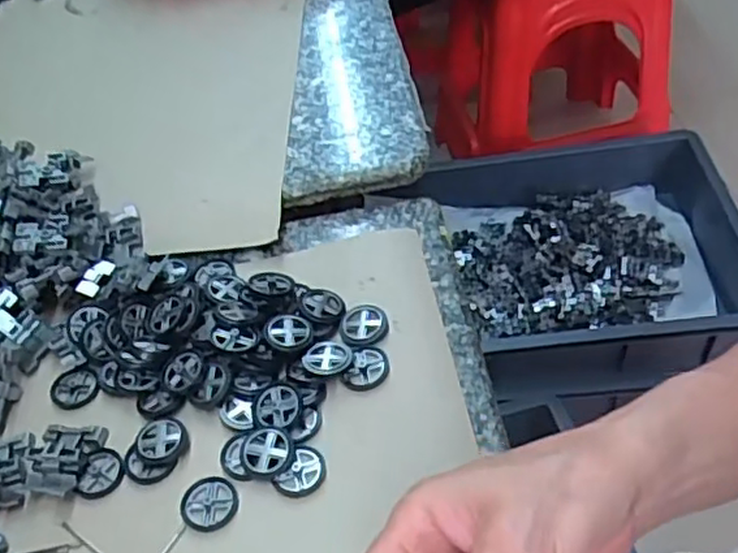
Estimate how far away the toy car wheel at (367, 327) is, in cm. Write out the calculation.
Edges: (339, 327), (388, 327)
Real size ~ 2.8 cm
Size in the image = 388 - 339 = 49 px
Focal length ~ 740 px
Distance = focal length * real size / size in the image = 740 * 2.8 / 49 = 42.3 cm
